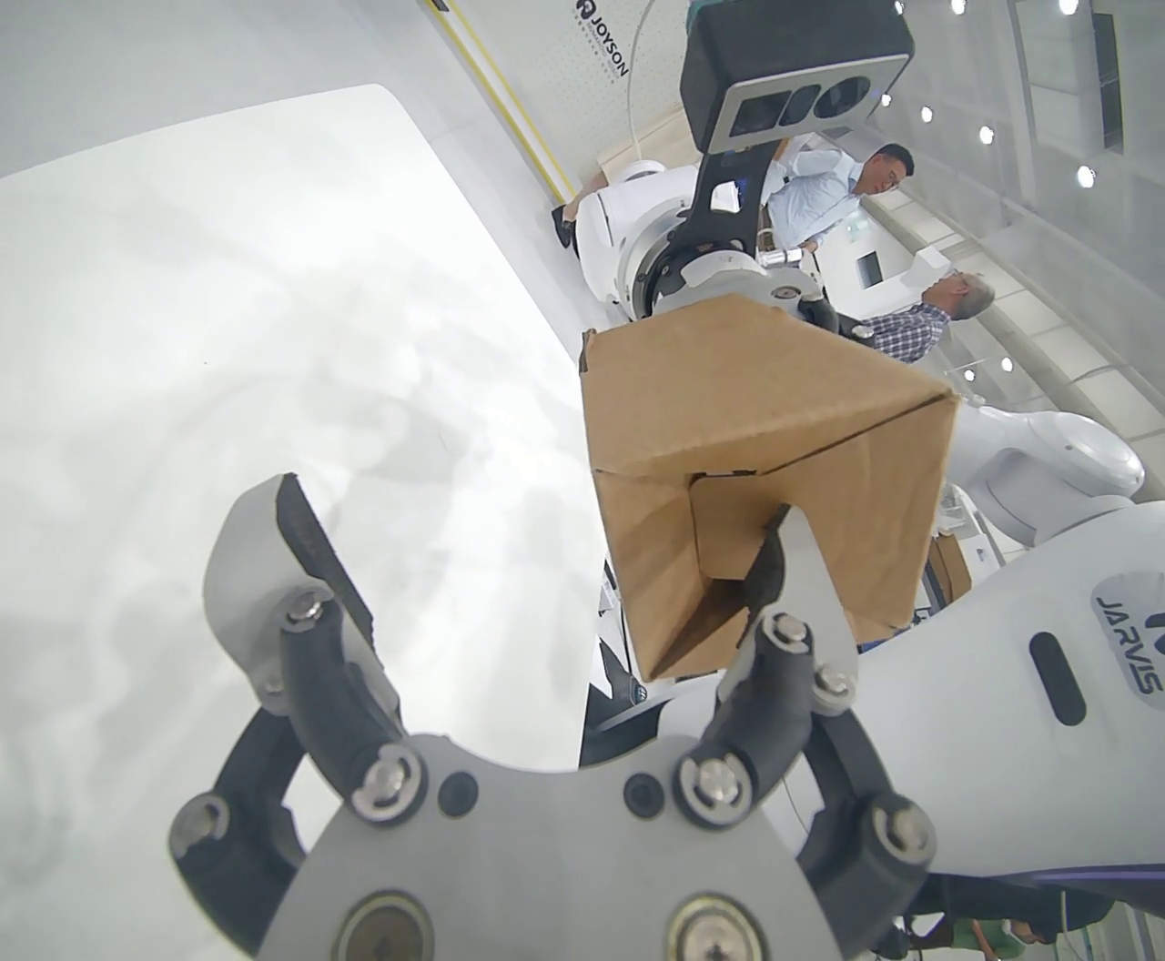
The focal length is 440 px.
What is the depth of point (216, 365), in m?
0.261
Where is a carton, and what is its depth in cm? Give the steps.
Location: (765, 408)
Opposite edges: (600, 506), (951, 436)
Size in pixels = sqrt((951 - 600)^2 + (506 - 436)^2) = 358 px
Real size: about 8.0 cm
Depth = focal length * real size / size in pixels = 440 * 8.0 / 358 = 9.8 cm
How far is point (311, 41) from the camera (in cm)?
128.0
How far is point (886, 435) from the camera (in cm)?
9.5
